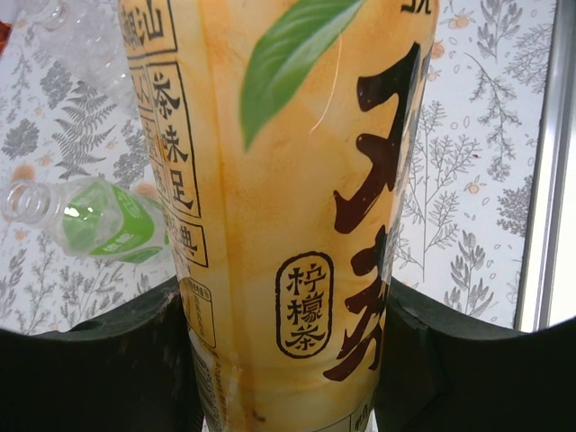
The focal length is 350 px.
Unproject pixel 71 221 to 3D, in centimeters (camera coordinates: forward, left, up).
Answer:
(25.4, 15.5, -0.4)

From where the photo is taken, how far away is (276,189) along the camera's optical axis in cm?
6.7

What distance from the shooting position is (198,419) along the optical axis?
0.11m

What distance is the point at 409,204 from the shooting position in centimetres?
32.1

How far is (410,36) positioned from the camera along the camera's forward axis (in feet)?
0.21

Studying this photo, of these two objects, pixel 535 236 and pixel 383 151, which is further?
pixel 535 236

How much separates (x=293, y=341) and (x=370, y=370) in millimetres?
31

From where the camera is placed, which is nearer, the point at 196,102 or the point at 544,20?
the point at 196,102

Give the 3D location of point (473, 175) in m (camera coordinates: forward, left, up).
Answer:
(0.312, -0.168, 0.037)

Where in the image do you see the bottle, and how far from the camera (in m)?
(288, 180), 0.067 m

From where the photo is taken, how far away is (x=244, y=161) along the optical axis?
0.07 meters

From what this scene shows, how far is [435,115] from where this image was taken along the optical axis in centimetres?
33.2

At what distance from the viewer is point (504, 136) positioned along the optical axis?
0.31 meters

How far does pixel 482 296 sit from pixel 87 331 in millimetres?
302

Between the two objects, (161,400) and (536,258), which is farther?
(536,258)

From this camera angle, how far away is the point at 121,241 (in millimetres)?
296

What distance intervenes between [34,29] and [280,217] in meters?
0.64

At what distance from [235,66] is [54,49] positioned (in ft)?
1.91
